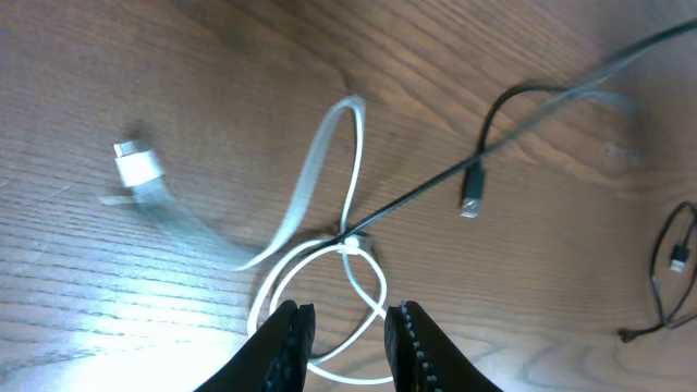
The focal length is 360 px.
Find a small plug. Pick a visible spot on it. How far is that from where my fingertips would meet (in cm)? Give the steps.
Where the fingertips would meet: at (347, 321), depth: about 9.5 cm
Small plug: at (475, 174), depth: about 30.0 cm
Ahead = object depth - fingertip depth = 30.0 - 9.5 = 20.5 cm
Right of the fingertips: about 10.6 cm
Down from the fingertips: about -5.2 cm
Distance = sqrt(ahead^2 + right^2 + down^2) = sqrt(20.5^2 + 10.6^2 + (-5.2)^2) = 23.7 cm
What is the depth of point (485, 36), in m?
0.28
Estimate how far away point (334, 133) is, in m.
0.24
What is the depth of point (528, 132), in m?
0.32
